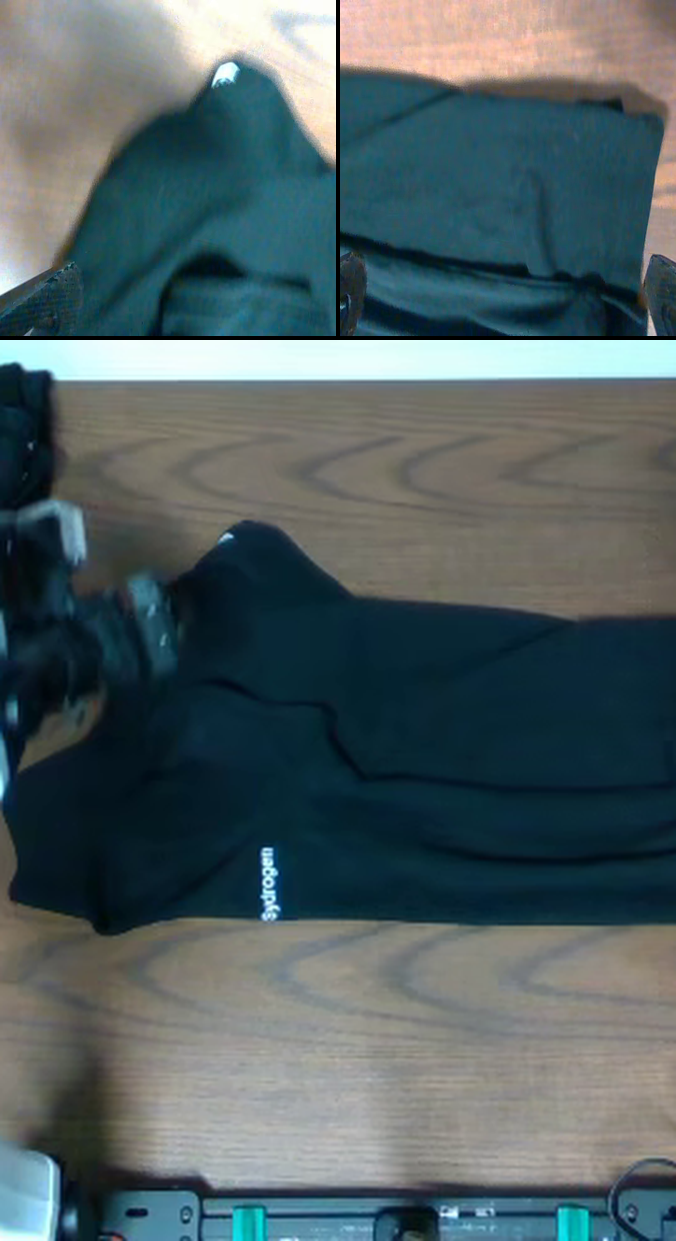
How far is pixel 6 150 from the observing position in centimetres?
19.8

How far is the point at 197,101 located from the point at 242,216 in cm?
9.8

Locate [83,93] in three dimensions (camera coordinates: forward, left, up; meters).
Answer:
(0.217, 0.055, 0.051)

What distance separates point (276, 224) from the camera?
0.801 ft

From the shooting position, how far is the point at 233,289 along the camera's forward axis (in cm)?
21.7

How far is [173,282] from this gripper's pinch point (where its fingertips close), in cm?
12.4

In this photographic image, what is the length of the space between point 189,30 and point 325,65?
0.154 m

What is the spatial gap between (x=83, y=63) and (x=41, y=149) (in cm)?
6.5

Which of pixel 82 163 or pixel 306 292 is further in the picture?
pixel 306 292

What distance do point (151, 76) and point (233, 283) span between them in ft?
0.548

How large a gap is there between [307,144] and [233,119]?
3.14 inches

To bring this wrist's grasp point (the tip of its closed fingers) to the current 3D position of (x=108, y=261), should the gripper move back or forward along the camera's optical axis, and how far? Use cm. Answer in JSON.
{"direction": "forward", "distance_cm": 10.8}

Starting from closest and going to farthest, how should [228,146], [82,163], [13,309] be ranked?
[13,309] → [82,163] → [228,146]

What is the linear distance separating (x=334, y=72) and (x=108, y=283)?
29.2cm

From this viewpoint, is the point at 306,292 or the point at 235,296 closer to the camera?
the point at 235,296

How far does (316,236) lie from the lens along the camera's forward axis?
10.03 inches

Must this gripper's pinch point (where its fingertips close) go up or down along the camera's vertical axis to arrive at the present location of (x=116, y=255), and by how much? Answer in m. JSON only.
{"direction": "down", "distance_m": 0.022}

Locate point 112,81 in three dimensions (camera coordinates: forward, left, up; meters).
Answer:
(0.224, 0.038, 0.061)

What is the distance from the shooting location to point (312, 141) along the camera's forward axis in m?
0.267

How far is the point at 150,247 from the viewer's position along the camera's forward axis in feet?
0.690

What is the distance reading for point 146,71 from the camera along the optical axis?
0.233 meters

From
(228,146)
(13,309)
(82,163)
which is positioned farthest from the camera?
(228,146)

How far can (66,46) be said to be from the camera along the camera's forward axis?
8.60 inches

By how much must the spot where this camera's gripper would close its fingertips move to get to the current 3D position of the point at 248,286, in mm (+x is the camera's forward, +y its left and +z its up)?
(129, -45, -57)

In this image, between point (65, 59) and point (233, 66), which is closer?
point (65, 59)

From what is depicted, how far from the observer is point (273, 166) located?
0.815 ft

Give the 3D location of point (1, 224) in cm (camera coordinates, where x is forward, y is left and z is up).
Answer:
(19.1, 9.3, -3.2)
